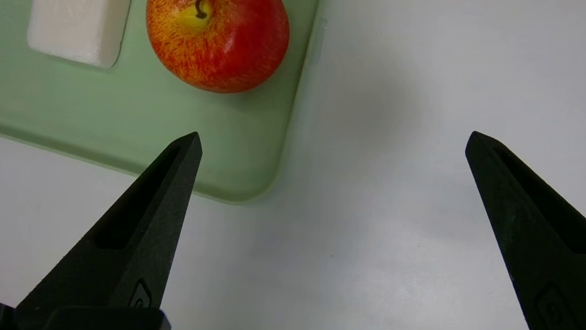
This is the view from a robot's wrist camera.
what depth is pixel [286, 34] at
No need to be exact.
212 mm
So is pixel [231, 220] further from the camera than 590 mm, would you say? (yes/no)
no
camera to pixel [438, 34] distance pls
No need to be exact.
226 mm
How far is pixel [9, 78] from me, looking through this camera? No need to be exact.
288 mm
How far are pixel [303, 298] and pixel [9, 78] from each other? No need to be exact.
295 mm
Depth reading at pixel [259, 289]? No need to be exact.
258 mm
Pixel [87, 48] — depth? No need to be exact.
244 mm
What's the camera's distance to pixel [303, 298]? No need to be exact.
252 mm
